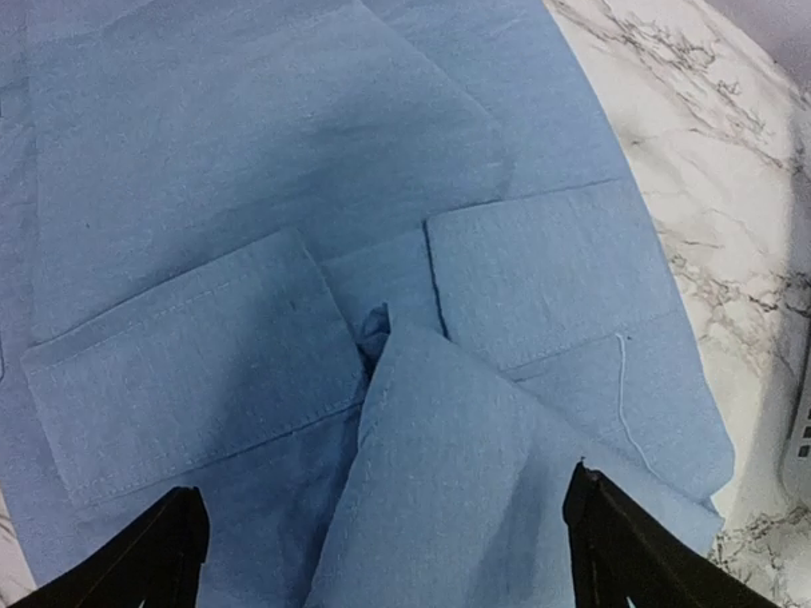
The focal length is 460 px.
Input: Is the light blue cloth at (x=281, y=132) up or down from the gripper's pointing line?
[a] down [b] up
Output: b
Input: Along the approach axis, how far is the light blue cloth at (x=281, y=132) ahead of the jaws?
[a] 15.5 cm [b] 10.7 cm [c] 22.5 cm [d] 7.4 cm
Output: b
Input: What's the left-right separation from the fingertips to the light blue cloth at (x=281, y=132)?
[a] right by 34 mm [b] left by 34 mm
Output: b
